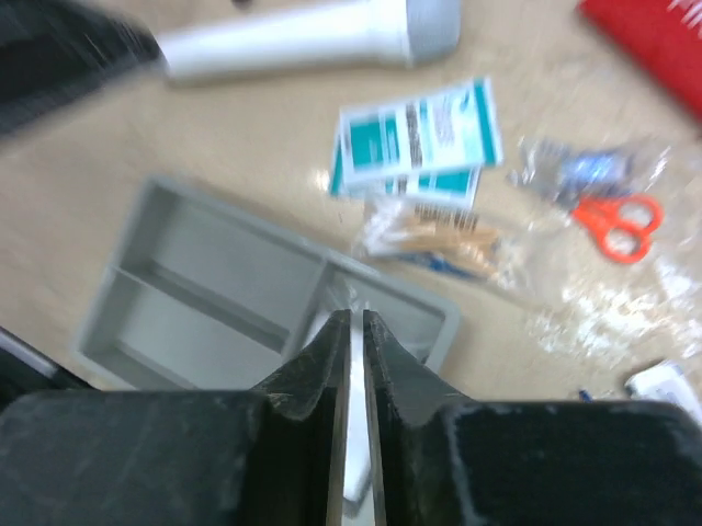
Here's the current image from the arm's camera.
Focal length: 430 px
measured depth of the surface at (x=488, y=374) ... 27 cm.
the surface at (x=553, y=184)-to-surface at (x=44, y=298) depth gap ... 9 cm.
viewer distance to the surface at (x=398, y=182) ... 29 cm.
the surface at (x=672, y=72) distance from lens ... 24 cm.
